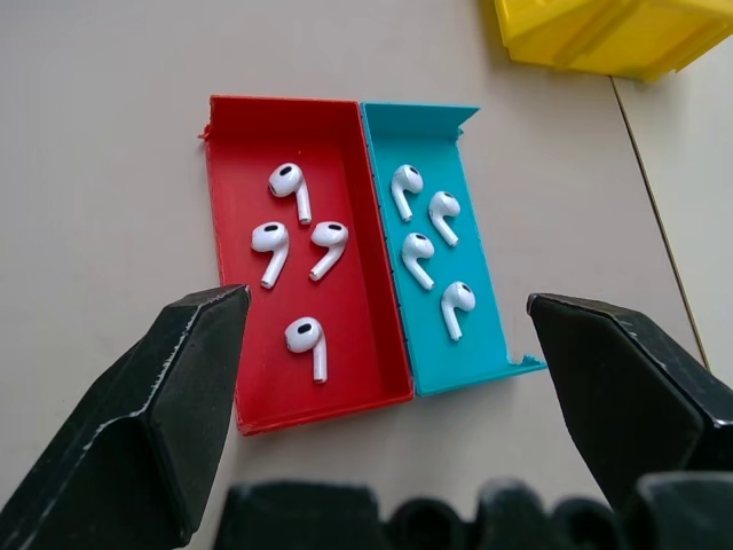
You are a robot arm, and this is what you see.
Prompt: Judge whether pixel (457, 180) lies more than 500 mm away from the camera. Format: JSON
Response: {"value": false}

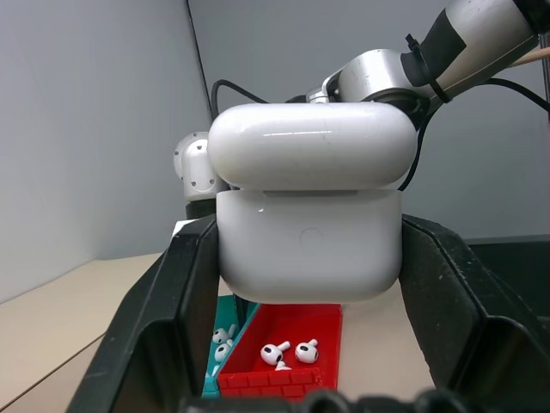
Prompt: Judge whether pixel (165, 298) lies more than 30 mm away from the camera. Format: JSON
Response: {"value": true}

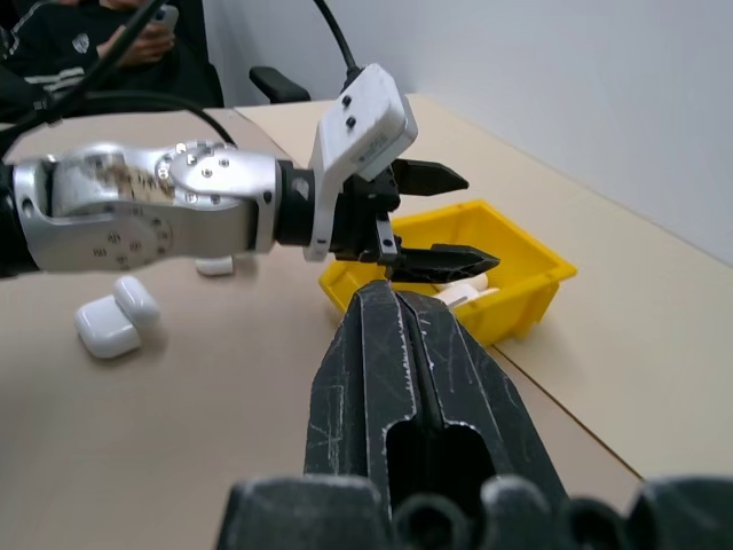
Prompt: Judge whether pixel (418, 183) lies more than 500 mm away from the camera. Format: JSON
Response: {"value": false}

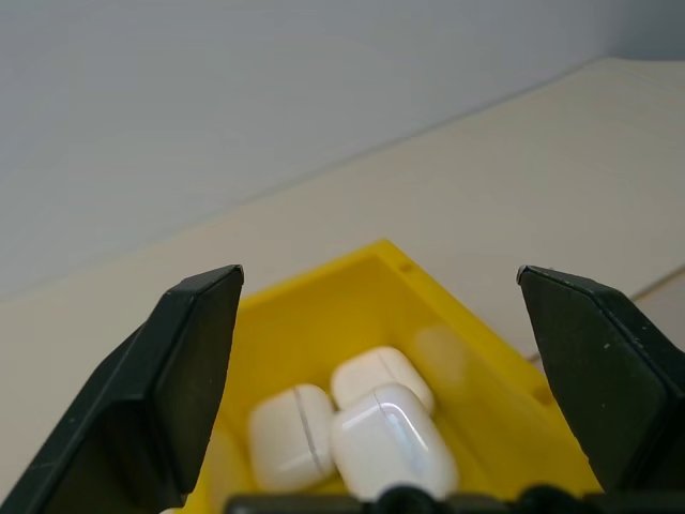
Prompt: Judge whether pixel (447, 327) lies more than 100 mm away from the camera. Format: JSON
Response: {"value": true}

